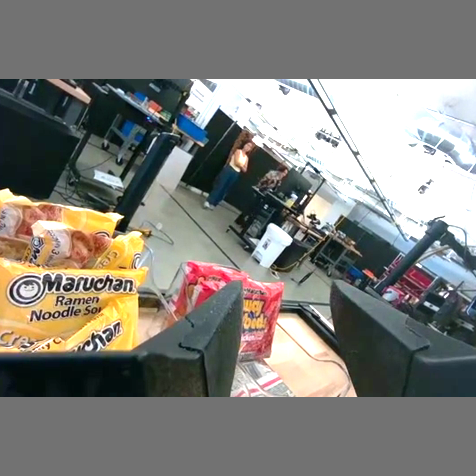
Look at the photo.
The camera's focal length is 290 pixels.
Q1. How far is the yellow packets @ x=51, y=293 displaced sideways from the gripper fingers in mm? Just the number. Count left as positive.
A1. 168

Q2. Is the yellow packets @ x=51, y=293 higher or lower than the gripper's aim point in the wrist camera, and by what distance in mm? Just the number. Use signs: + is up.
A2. -54

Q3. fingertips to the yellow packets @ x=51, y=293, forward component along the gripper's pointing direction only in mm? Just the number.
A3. 91

